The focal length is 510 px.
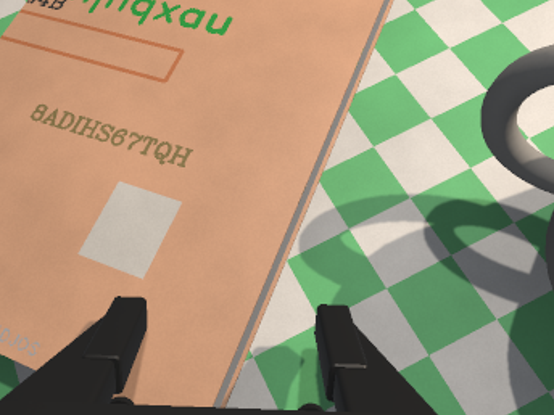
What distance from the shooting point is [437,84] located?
208 millimetres

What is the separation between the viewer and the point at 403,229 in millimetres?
181

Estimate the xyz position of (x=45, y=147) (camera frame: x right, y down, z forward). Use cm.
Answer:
(-8.6, -2.2, 18.8)

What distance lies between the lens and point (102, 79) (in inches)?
7.86

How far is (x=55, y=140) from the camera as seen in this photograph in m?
0.19

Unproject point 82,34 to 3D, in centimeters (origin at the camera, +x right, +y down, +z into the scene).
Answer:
(-8.0, -7.1, 21.1)

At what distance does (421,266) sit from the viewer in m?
0.17

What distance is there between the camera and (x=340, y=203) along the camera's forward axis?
188 millimetres

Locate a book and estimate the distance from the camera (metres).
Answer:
[142, 137], 0.186 metres

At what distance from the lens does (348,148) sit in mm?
198

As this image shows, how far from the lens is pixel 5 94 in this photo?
20.1 cm
